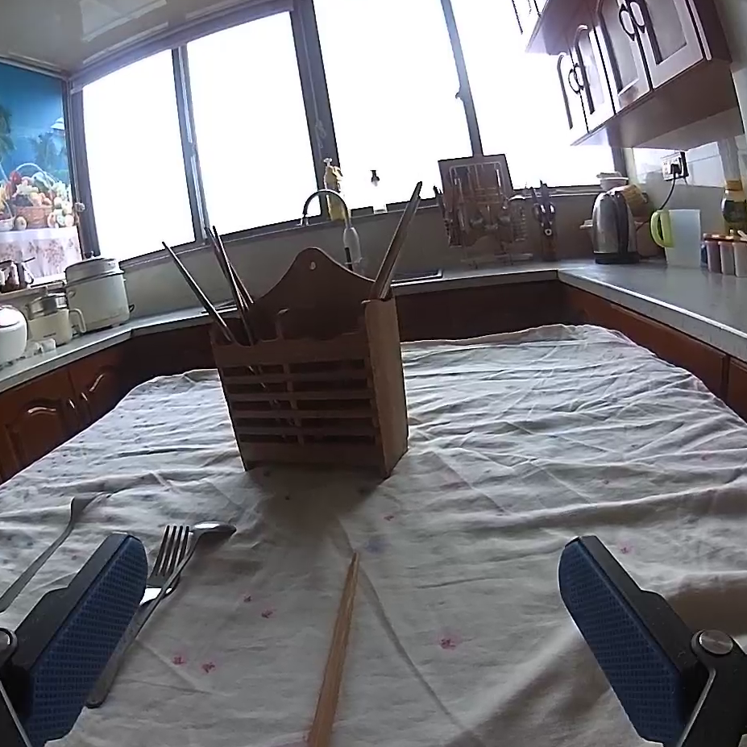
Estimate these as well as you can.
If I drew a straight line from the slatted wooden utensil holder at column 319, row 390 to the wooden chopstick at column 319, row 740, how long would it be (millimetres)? 271 mm
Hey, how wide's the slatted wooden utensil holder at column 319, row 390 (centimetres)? 15.7 cm
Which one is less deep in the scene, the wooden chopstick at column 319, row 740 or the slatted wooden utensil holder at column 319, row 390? the wooden chopstick
